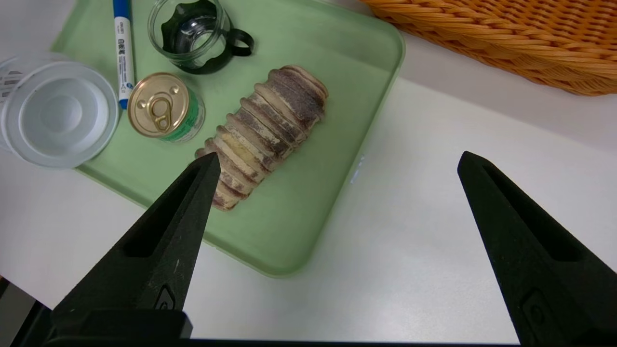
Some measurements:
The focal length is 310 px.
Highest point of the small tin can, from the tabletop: 3.7 centimetres
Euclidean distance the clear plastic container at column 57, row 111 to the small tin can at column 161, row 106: 9.4 centimetres
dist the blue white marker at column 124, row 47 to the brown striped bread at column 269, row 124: 21.1 centimetres
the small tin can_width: 7.4 centimetres
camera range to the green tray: 30.1 centimetres
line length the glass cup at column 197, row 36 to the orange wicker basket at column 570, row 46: 33.3 centimetres
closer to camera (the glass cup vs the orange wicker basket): the orange wicker basket
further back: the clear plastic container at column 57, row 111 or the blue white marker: the blue white marker
